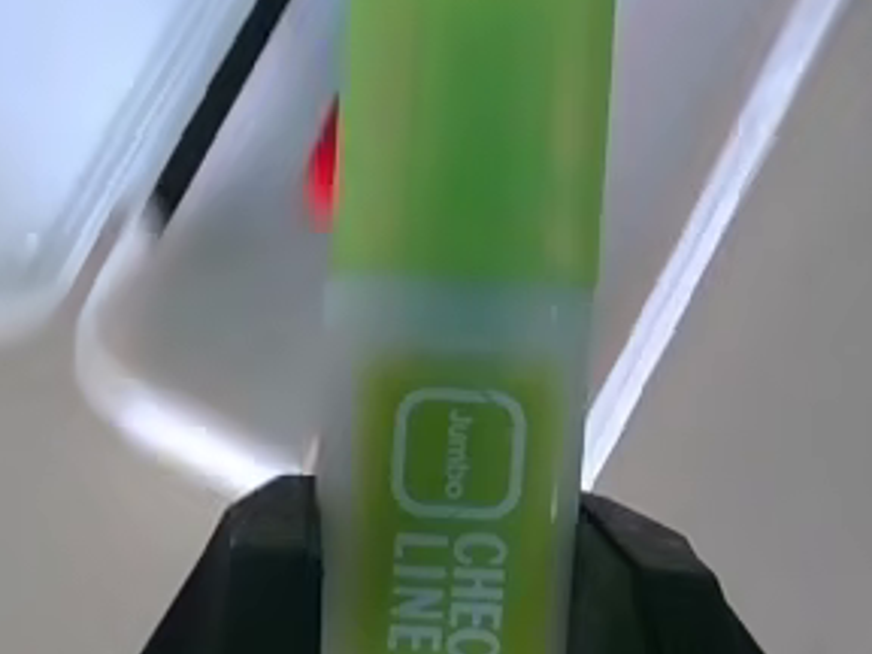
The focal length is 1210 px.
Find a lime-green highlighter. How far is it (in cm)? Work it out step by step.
Location: (458, 386)
Endpoints: (323, 442), (577, 460)
Apparent span = √((577 − 323)² + (460 − 442)²) = 255 px
Real span ≈ 2.3 cm
Depth = focal length × real span / apparent span = 1210 × 2.3 / 255 = 10.9 cm
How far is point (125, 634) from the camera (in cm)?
20.1
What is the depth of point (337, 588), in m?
0.110
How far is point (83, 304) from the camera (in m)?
0.205
